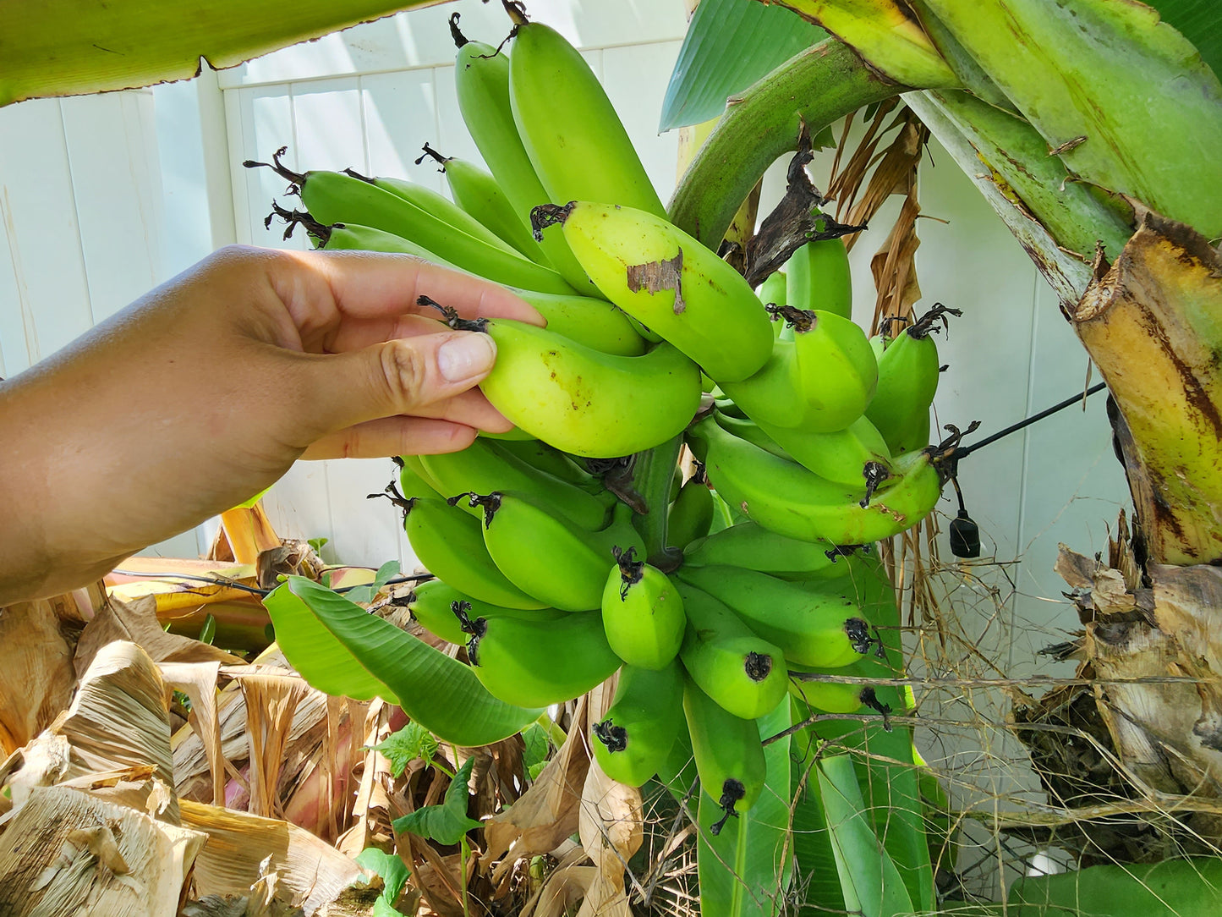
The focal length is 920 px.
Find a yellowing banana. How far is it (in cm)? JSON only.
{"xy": [669, 284], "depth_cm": 25.3}
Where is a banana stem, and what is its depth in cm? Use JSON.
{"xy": [771, 131], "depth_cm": 27.8}
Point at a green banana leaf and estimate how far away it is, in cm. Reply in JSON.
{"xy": [385, 664], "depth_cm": 35.5}
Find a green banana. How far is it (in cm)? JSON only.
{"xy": [416, 228], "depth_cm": 32.3}
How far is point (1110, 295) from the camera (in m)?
0.240
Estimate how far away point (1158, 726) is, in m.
0.289
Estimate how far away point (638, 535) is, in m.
0.335
